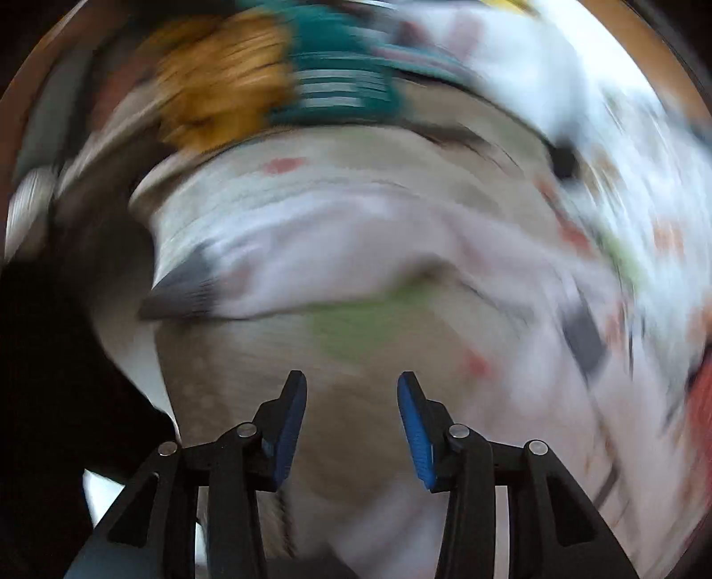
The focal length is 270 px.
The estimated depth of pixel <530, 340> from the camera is 20.8 cm.
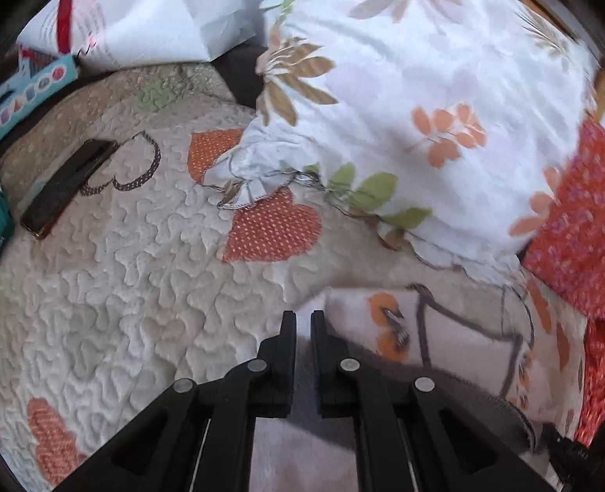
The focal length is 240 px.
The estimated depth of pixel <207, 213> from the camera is 21.2 cm.
